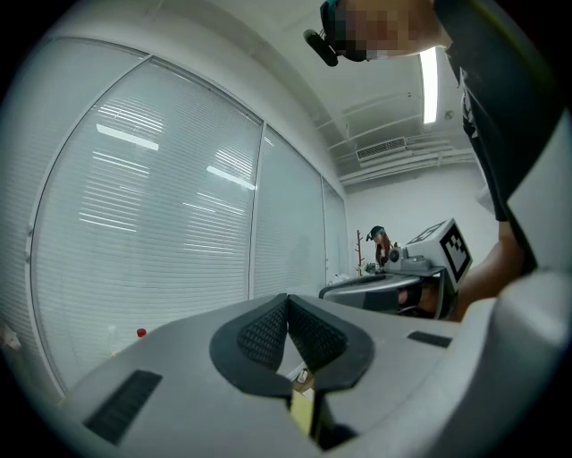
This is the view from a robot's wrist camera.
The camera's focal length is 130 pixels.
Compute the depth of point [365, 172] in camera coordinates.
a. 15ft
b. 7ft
b
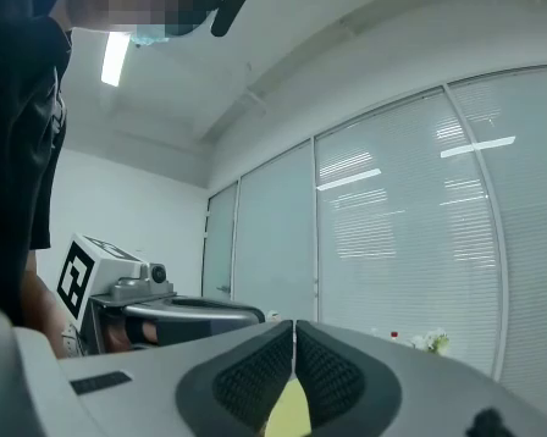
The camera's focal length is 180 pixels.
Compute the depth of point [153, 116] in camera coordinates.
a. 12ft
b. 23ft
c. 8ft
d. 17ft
c
